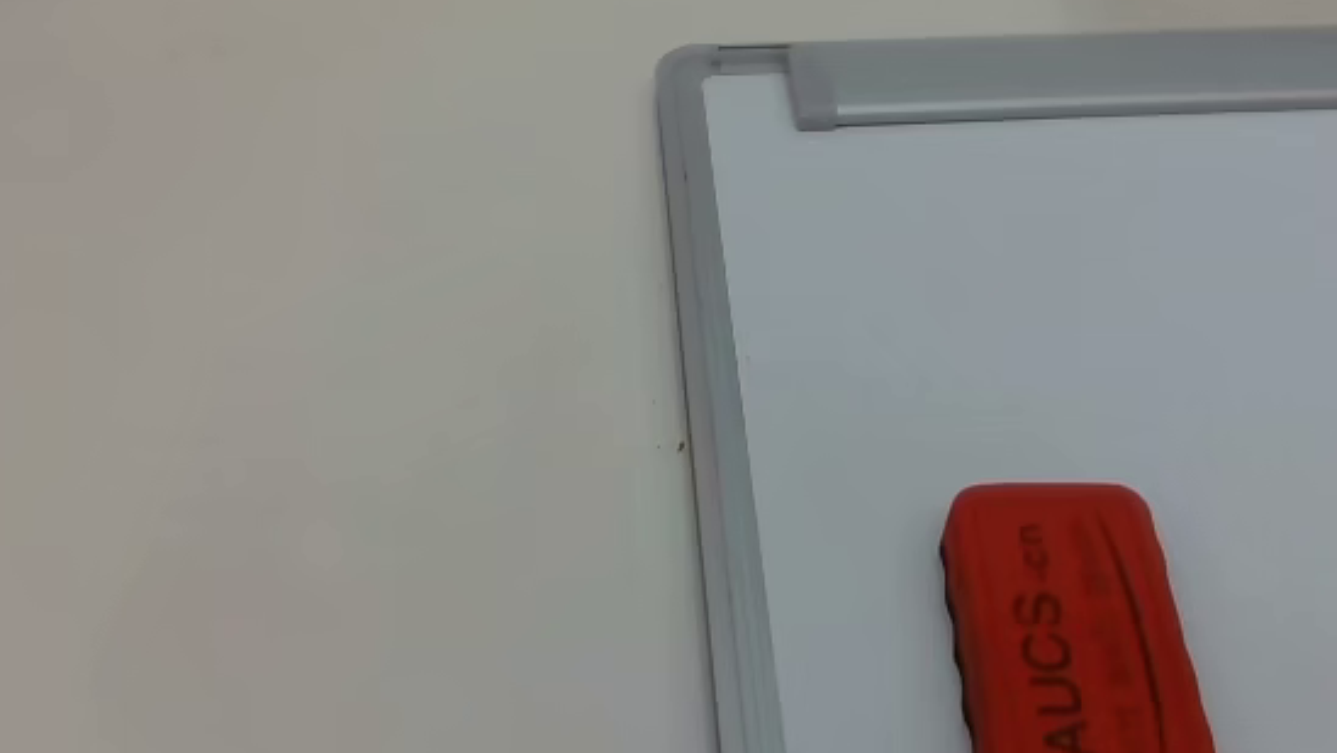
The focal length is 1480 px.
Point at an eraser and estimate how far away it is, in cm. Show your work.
Position in the image: (1082, 676)
Opposite edges: (963, 695), (1189, 658)
Size in pixels = √((1189 − 963)² + (695 − 658)²) = 229 px
True size ≈ 5.1 cm
Distance from the camera = focal length × true size / size in pixels = 1480 × 5.1 / 229 = 33.0 cm
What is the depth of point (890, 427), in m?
0.404
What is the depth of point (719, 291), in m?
0.432
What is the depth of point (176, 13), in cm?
50.8
